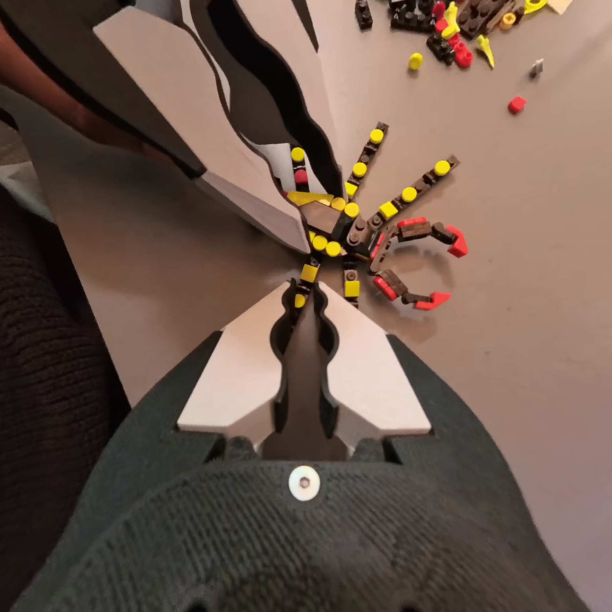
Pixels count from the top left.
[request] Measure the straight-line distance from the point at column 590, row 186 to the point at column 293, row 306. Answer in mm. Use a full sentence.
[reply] Measured in 3D, the distance from the point at column 590, row 186 to the point at column 293, row 306 is 194 mm.
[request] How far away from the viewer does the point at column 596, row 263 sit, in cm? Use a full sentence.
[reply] The point at column 596, row 263 has a depth from the camera of 15.0 cm.
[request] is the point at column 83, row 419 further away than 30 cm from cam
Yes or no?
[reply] no
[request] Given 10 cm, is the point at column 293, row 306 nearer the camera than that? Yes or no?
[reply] no
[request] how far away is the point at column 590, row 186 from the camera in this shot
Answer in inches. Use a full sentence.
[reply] The point at column 590, row 186 appears at a camera distance of 6.1 in.
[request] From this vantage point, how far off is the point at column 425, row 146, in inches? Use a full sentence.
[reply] The range from the camera to the point at column 425, row 146 is 6.4 in.
